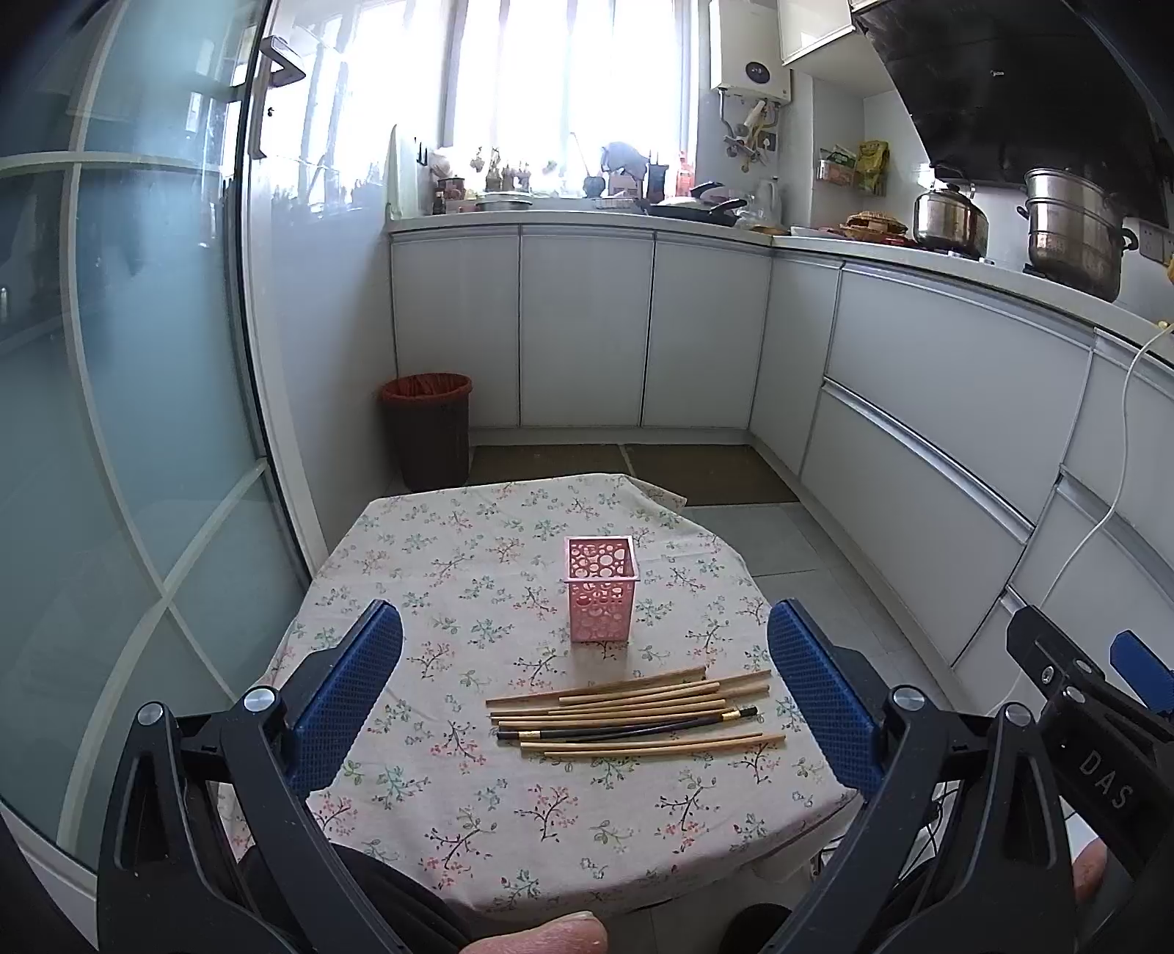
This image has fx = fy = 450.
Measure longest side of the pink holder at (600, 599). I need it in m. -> 0.122 meters or so.
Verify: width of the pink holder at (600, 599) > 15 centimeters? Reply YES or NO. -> NO
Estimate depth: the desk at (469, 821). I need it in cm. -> It's roughly 29.2 centimeters from the lens.
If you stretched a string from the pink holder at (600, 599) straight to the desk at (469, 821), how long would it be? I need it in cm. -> Close to 25.8 centimeters.
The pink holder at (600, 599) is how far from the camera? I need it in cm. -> Maybe 45.4 centimeters.
